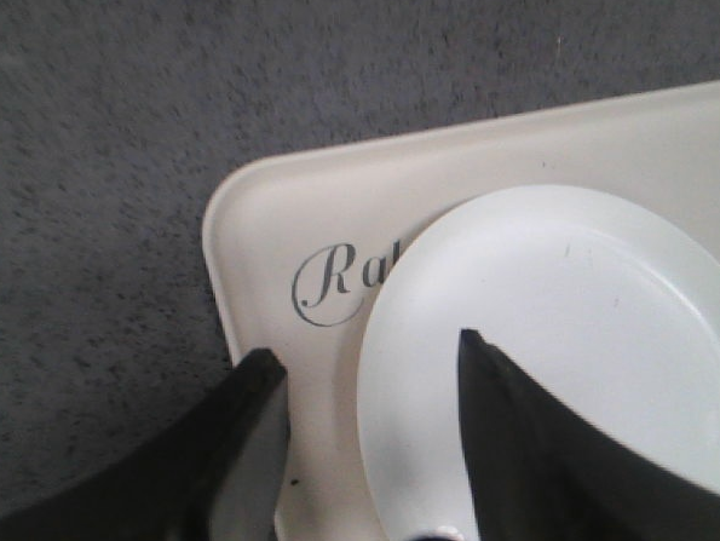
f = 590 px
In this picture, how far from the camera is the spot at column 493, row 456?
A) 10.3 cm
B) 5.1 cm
A) 10.3 cm
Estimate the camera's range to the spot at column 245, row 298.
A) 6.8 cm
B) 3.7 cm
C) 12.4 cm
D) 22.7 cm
D) 22.7 cm
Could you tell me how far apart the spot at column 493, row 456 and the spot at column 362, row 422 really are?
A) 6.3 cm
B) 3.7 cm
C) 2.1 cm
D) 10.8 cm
D) 10.8 cm
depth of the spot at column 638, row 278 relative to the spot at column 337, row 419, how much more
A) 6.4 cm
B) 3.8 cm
B) 3.8 cm
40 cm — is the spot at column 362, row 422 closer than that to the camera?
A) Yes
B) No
A) Yes
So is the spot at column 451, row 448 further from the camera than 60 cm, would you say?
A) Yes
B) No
B) No
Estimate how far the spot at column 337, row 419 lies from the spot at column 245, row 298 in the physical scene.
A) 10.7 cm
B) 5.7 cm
B) 5.7 cm
